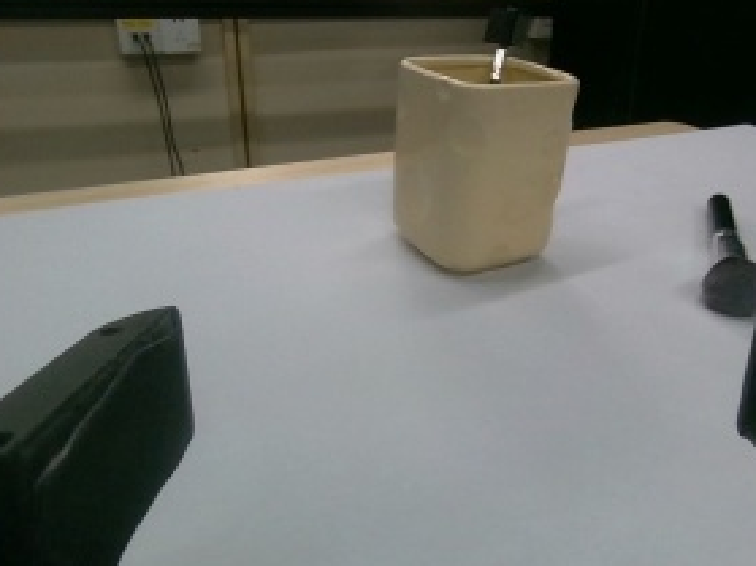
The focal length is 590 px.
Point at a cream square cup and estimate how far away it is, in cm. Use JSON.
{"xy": [480, 131], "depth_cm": 29.5}
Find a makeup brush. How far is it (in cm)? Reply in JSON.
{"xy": [735, 283], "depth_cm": 31.7}
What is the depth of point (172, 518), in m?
0.194
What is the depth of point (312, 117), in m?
1.595
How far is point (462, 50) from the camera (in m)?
1.726
